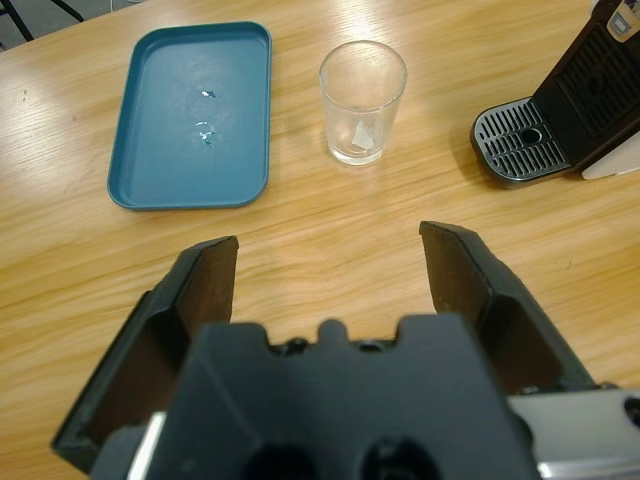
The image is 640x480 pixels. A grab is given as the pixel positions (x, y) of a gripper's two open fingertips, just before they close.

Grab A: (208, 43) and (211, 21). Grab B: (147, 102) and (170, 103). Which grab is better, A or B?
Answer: A

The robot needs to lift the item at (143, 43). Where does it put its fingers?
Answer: [[116, 117], [138, 116]]

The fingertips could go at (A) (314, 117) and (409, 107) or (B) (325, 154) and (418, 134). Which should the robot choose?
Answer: A

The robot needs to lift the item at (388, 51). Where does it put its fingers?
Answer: [[311, 90], [410, 95]]

